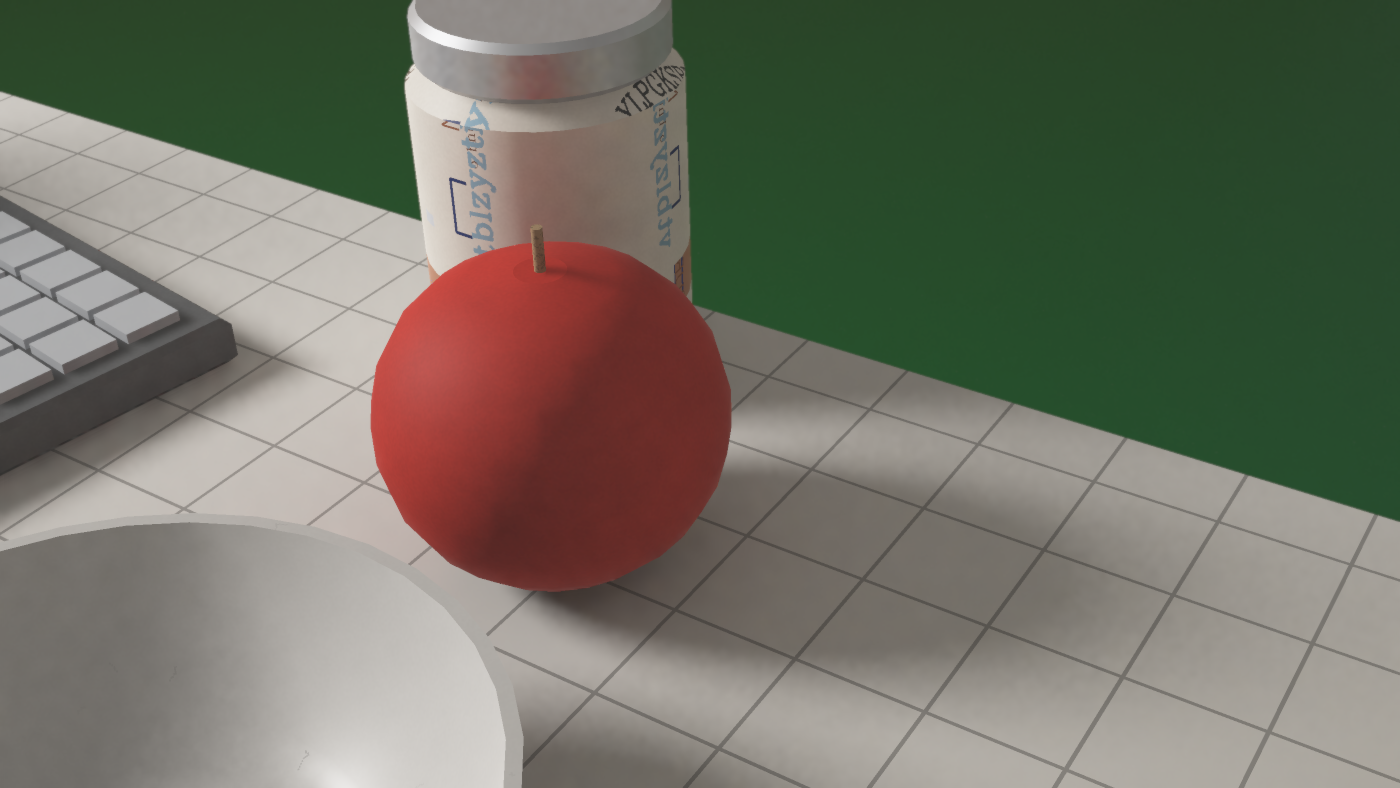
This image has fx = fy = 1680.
Operator: Quick one: depth of the surface at 639,245 in millimetres? No need to be exact. Tell me briefly.
Robot: Its depth is about 422 millimeters.
Operator: please estimate depth for the surface at 533,13
[millimetres] No need to be exact. Tell me briefly.
Robot: Around 404 millimeters.
Operator: Tell me by how much the surface at 1006,150 is farther from the camera than the jar at 550,128. [millimetres] No need to be exact. Tell me briefly.
Robot: About 2325 millimeters.
Operator: How distant is the jar at 550,128 from the surface at 130,725 in millimetres? No need to be exact. Tell me briefly.
Robot: Just about 162 millimeters.
